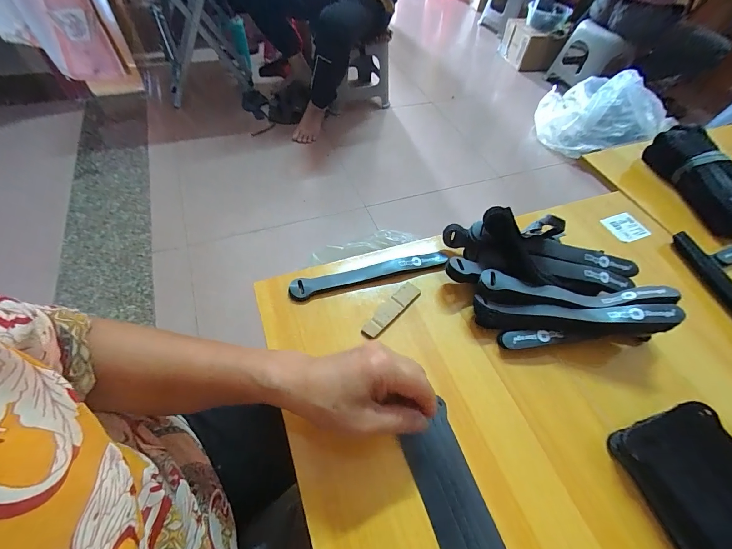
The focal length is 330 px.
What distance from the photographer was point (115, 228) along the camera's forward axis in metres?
1.07

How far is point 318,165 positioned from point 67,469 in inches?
53.95

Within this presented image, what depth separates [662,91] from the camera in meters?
2.05

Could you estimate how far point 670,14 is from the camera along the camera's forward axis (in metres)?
1.87

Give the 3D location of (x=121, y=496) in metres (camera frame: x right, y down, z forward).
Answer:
(-0.143, 0.130, 0.193)

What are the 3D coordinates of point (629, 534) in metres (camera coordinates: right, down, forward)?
(0.219, 0.216, 0.274)

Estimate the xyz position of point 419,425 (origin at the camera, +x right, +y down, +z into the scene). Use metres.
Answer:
(0.042, 0.120, 0.261)

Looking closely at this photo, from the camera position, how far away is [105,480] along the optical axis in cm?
18.8

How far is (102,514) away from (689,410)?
1.517 feet

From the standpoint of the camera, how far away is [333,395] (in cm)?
24.0

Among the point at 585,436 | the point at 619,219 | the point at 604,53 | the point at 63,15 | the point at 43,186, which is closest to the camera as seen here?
the point at 585,436

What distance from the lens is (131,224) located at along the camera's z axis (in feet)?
3.59

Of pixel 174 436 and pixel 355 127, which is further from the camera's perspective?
pixel 355 127

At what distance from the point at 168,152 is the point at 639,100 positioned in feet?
7.22

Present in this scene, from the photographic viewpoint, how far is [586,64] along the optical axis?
2076 millimetres

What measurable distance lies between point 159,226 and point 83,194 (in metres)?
0.33

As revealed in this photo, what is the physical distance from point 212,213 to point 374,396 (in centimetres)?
121.4

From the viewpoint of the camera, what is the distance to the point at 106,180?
1213 mm

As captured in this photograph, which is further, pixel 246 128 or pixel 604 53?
pixel 604 53

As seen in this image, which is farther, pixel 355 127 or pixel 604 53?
pixel 604 53

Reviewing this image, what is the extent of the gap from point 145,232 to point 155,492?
1043 millimetres

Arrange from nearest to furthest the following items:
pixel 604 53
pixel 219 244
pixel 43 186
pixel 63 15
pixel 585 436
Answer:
pixel 585 436
pixel 219 244
pixel 63 15
pixel 43 186
pixel 604 53

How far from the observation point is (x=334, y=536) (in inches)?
10.42
